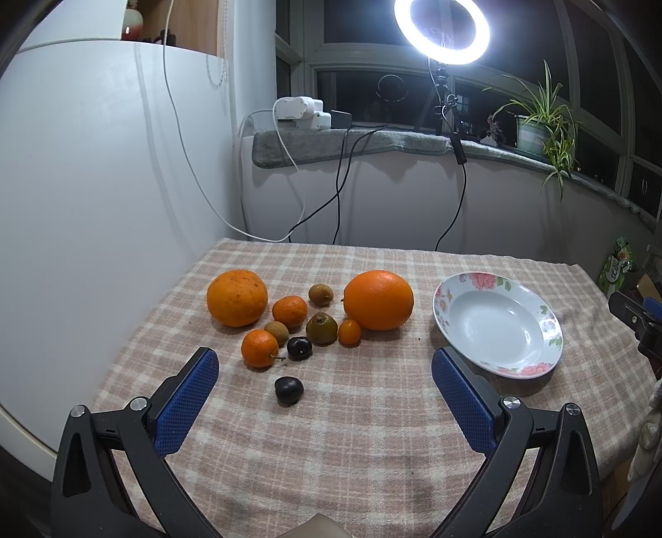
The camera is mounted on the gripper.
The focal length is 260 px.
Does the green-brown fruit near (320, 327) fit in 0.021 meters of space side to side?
no
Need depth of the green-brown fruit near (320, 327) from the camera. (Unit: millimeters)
258 millimeters
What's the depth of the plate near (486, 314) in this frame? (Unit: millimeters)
280 millimeters
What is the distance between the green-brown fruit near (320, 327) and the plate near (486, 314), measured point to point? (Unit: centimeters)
21.3 centimeters
